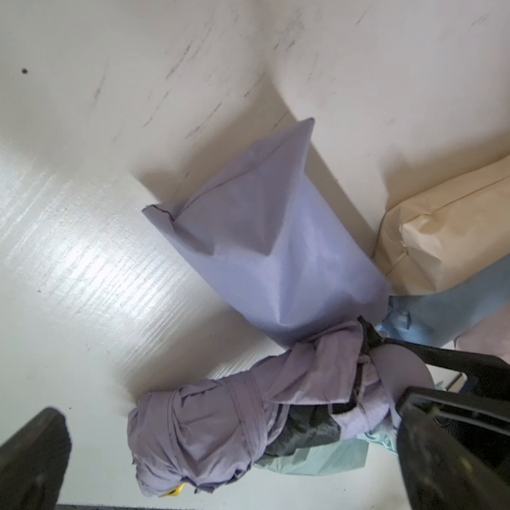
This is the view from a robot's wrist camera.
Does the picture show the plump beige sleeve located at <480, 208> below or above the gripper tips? above
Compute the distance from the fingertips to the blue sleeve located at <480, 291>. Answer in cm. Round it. 25cm
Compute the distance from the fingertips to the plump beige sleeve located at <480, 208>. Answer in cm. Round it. 20cm
